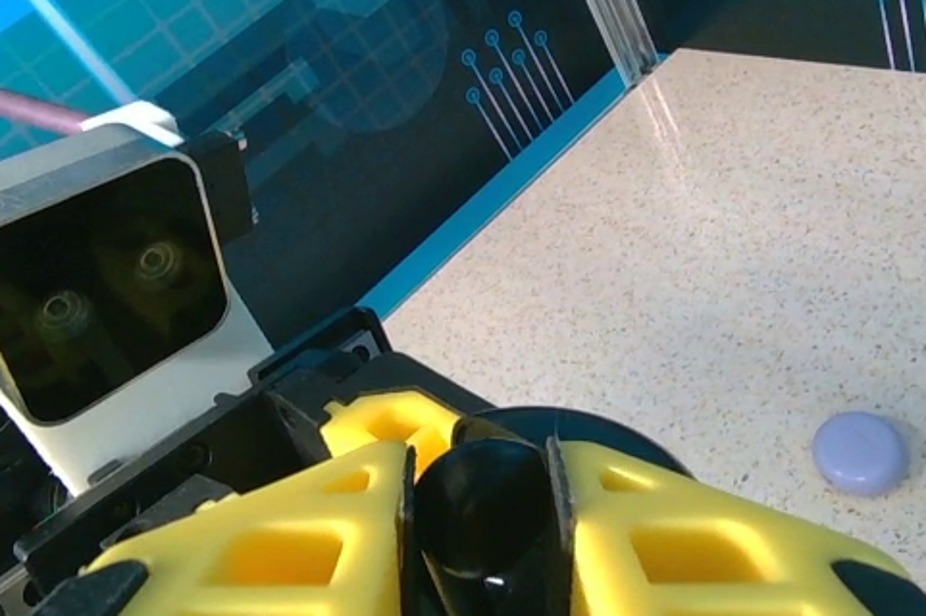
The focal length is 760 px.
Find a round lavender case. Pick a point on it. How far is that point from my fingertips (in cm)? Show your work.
Where the fingertips would meet: pixel (483, 482), depth ≈ 9.3 cm
Round lavender case: pixel (861, 455), depth ≈ 42.3 cm
Forward = object depth - fingertip depth = 42.3 - 9.3 = 33.0 cm
Right of the fingertips ≈ 21.8 cm
Down from the fingertips ≈ 10.9 cm
Total distance = √(forward² + right² + down²) = √(33.0² + 21.8² + 10.9²) = 41.0 cm
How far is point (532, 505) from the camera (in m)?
0.086
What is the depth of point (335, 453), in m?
0.144
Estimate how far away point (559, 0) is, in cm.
88.6
